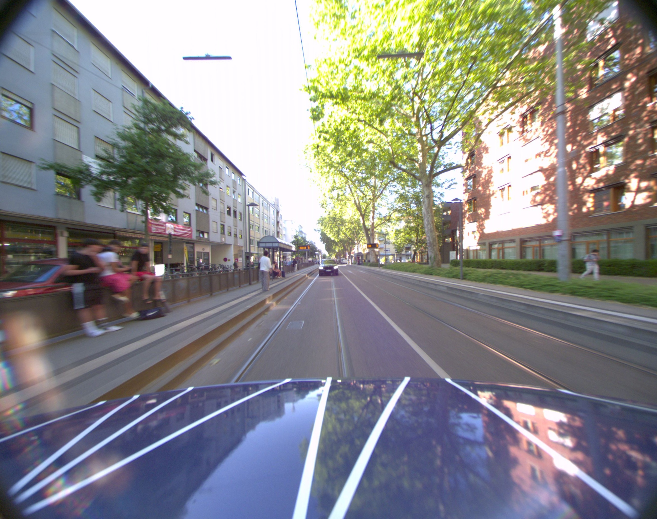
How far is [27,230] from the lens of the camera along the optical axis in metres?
11.8

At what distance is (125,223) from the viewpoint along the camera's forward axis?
15.5 metres

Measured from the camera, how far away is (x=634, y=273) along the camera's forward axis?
13.0 meters

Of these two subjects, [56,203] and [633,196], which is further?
[633,196]

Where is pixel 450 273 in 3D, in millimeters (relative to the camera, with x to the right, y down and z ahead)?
(7634, 690, 14663)

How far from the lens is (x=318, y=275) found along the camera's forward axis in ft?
82.4

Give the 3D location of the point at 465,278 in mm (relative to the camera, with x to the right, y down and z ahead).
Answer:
(7565, 928, 12856)

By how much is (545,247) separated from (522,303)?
66.4ft

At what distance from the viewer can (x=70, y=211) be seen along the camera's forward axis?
12.2 meters

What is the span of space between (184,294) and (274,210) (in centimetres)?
5241

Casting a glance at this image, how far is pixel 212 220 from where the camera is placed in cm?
2689

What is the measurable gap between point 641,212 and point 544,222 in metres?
6.30

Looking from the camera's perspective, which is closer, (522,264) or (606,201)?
(606,201)

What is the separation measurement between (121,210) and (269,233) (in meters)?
36.2

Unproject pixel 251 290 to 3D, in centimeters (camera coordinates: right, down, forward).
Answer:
(-373, 136, 1093)

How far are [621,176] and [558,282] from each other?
46.9ft

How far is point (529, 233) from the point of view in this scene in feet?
72.1

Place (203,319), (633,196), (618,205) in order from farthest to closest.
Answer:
(618,205)
(633,196)
(203,319)

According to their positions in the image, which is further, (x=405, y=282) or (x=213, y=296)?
(x=405, y=282)

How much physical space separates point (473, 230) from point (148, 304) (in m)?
34.5

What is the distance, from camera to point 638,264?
12.9 m

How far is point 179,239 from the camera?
18691 millimetres

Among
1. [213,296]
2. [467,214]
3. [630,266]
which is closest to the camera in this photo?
[213,296]
